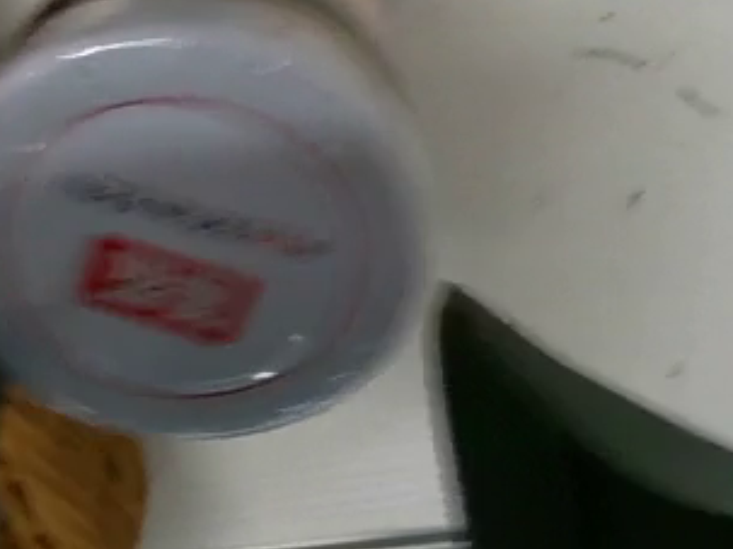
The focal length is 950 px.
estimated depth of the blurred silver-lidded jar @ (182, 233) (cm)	11.2
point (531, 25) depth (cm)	19.7
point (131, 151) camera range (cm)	10.5
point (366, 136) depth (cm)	10.8
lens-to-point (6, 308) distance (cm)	11.7
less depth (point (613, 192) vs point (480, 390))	point (480, 390)
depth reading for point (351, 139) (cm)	10.8
